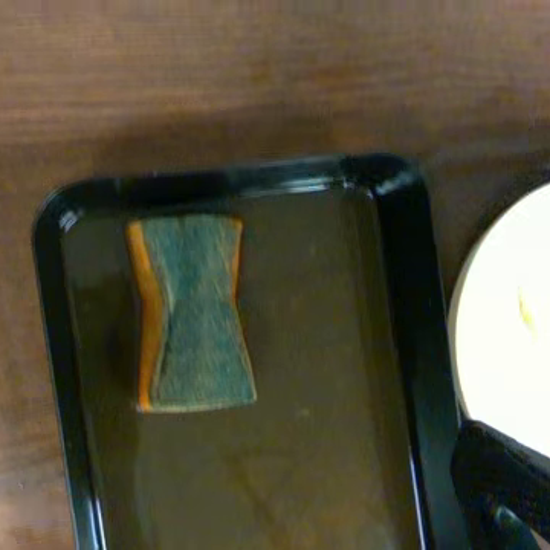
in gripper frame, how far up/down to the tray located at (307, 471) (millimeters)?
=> Down 141 millimeters
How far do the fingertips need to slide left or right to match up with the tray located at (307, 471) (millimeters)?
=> Right 52 millimeters
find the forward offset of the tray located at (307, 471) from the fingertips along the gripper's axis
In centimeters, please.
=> 12.4 centimeters
